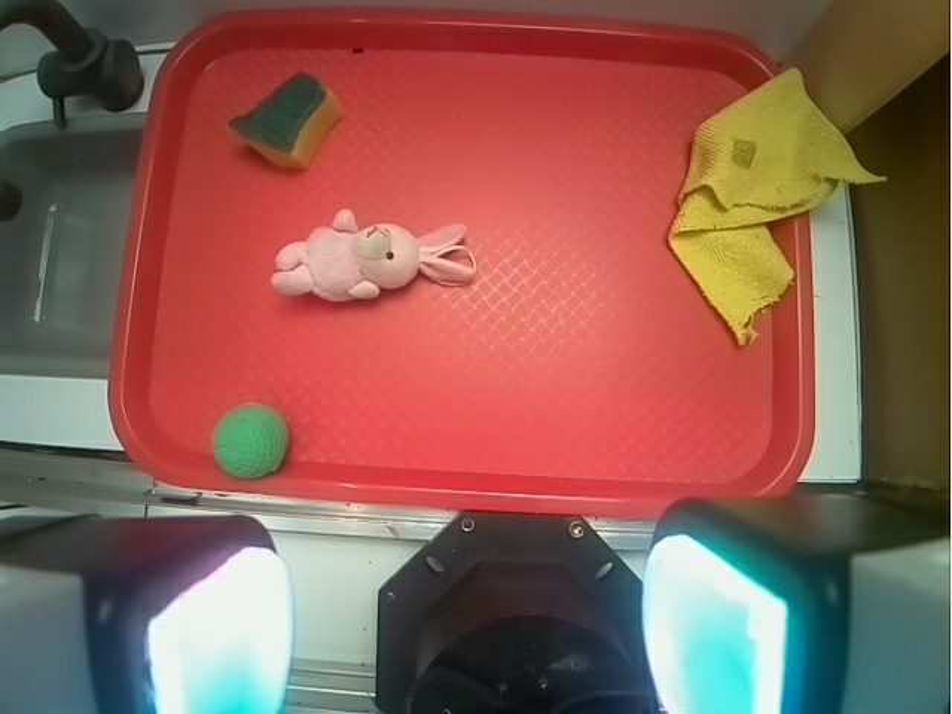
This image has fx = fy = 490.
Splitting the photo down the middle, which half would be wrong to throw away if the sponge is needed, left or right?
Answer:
Left
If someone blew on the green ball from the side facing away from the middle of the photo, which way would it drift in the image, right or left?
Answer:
Right
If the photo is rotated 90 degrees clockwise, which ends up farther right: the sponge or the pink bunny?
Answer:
The sponge
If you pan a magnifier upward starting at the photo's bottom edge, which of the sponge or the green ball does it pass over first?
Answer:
The green ball
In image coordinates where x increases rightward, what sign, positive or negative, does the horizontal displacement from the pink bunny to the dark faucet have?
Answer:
Negative
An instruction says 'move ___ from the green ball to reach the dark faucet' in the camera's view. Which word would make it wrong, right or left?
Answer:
Right
